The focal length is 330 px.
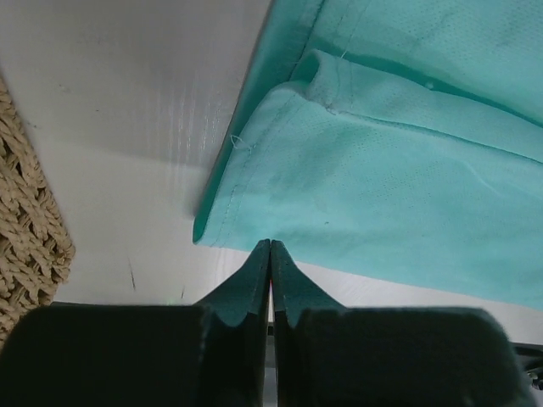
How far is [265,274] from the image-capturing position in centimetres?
10.0

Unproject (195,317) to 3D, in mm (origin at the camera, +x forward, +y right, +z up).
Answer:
(30, -7, -10)

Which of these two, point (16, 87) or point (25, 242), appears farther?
point (25, 242)

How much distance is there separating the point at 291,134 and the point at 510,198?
0.130 m

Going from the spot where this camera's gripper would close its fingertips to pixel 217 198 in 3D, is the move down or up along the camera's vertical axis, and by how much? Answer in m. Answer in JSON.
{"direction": "up", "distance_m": 0.024}

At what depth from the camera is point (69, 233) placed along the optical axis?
0.216 meters

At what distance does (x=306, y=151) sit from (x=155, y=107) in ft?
0.228

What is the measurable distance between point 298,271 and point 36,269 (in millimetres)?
161

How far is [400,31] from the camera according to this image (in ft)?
0.359

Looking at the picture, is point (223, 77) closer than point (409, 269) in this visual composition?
Yes

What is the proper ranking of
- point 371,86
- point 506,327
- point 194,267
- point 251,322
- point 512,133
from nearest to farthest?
point 251,322
point 371,86
point 512,133
point 194,267
point 506,327

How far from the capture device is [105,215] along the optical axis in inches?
7.91

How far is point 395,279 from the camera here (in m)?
0.224

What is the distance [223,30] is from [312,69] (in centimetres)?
3.5

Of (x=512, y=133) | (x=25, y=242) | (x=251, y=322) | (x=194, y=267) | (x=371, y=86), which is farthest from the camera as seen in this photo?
(x=194, y=267)

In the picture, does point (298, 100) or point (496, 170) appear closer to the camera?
point (298, 100)

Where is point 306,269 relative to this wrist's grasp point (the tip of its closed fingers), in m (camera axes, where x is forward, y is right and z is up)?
(0.096, 0.033, -0.027)

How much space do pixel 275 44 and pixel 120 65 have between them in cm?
6.1

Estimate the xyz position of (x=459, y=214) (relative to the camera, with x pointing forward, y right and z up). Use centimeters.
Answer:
(18.4, 11.3, -0.2)

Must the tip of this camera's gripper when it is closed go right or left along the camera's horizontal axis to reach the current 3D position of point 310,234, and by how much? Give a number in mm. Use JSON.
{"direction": "right", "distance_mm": 29}

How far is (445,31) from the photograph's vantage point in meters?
0.108

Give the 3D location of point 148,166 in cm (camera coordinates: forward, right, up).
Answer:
(16.8, -6.0, 2.3)

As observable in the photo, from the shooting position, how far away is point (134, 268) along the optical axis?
25.5cm

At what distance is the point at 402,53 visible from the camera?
0.116 m

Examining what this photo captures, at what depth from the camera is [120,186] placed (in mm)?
180

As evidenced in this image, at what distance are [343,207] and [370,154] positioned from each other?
3.7 cm

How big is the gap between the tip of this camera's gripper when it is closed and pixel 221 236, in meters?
0.047
